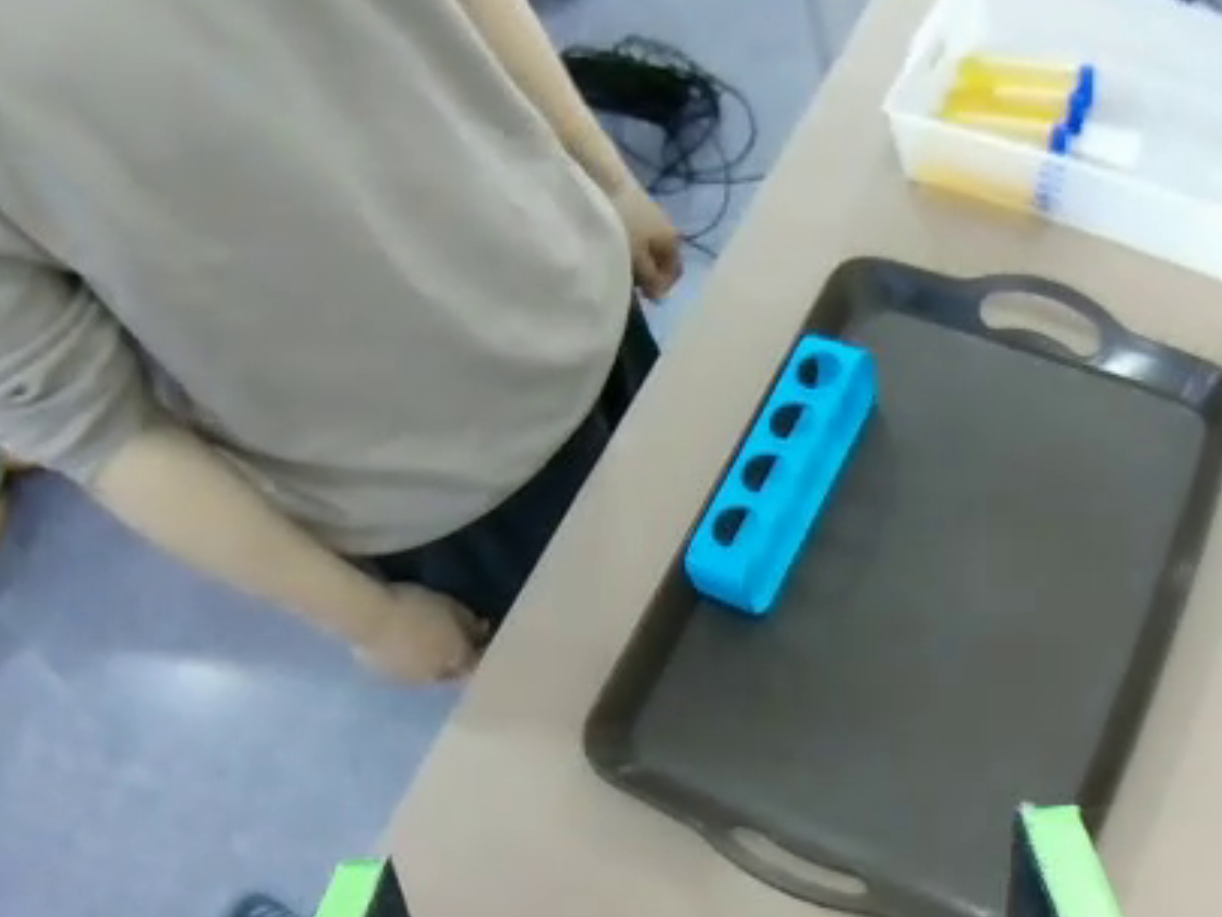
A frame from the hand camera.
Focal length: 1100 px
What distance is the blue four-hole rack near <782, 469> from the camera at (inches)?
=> About 25.0 in.
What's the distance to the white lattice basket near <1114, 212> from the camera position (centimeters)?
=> About 66.5 cm.
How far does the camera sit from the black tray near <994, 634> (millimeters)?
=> About 608 mm.
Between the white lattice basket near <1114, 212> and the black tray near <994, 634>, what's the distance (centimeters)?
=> About 30.8 cm.
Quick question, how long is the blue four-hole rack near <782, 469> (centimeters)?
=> About 17.7 cm.
